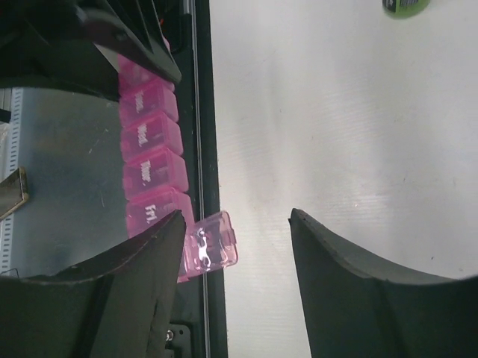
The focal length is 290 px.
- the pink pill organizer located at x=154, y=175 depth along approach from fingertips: 4.2 centimeters
